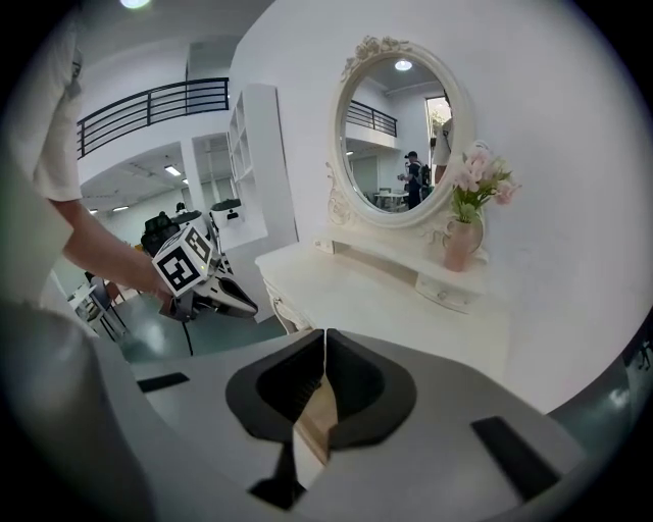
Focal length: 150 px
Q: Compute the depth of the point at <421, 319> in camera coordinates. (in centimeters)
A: 34.2 centimeters
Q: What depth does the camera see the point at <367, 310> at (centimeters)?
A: 39.7 centimeters
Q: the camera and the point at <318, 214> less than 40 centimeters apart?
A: No
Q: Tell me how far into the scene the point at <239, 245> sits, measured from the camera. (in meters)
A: 1.030 meters
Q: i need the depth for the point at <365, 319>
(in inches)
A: 14.6 inches
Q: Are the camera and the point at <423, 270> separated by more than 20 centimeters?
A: Yes
